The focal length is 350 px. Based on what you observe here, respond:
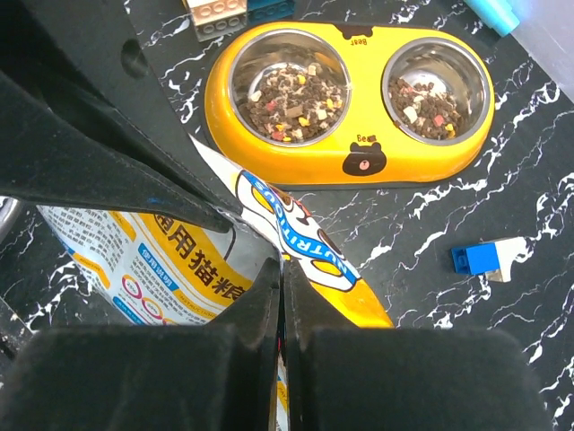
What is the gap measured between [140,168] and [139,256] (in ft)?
0.35

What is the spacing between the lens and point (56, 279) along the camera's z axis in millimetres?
395

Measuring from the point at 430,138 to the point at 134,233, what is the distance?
1.193ft

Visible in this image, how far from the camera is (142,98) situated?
9.0cm

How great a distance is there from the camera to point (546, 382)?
0.44m

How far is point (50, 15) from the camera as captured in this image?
6.0 centimetres

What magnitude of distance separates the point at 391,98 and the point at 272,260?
351 millimetres

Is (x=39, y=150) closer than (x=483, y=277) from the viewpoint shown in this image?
Yes

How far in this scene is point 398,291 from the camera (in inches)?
17.05

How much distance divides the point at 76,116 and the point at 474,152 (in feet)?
1.48

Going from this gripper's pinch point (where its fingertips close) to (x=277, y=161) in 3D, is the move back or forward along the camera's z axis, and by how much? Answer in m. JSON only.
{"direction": "forward", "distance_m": 0.247}

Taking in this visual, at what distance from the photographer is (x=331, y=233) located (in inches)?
16.97

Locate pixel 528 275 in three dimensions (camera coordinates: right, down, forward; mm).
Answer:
(314, 73, 452)

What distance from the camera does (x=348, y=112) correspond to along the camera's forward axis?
1.310 ft

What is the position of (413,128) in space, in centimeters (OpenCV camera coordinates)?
(15.1, -10.8, 41.9)

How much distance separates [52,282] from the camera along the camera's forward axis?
39.4 centimetres

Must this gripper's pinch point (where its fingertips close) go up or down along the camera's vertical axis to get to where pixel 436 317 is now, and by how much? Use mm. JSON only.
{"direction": "down", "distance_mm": 102}

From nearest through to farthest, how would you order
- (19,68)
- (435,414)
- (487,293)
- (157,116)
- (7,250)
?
(435,414) → (19,68) → (157,116) → (7,250) → (487,293)

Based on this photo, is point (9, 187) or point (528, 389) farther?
point (9, 187)

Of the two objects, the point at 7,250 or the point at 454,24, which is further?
the point at 454,24

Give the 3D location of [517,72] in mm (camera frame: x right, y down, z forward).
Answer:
(315, -201, 476)

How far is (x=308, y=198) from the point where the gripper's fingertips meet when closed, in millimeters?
287

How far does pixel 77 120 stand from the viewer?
0.262 feet

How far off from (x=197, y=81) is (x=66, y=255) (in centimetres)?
25.6

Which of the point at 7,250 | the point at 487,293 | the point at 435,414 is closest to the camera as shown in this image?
the point at 435,414

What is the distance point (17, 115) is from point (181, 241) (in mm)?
116

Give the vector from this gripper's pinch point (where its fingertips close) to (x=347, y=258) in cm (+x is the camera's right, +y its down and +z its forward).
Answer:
(7.5, 2.8, 28.1)
